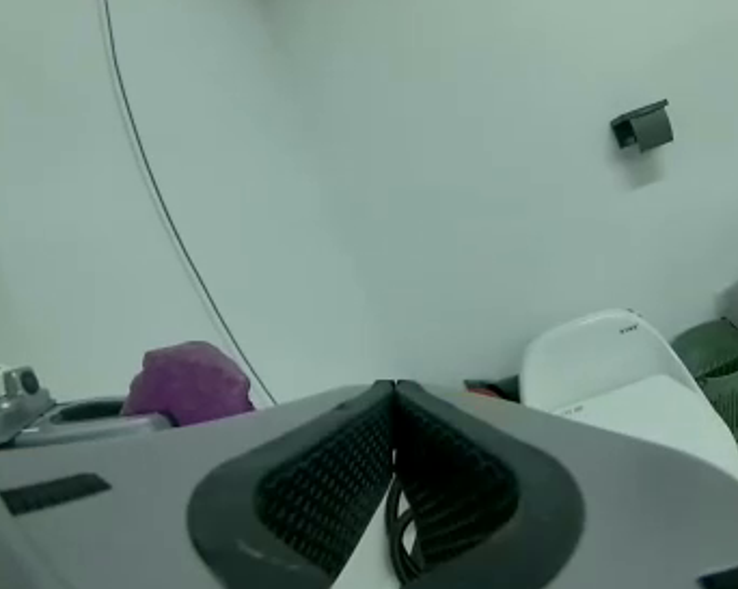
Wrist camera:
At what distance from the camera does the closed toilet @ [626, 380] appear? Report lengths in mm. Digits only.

698

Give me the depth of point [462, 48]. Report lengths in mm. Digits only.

900

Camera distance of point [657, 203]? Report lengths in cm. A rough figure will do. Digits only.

84

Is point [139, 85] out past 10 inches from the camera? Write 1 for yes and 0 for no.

1

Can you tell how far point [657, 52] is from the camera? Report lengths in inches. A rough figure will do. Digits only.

27

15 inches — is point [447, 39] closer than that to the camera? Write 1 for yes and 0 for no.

0

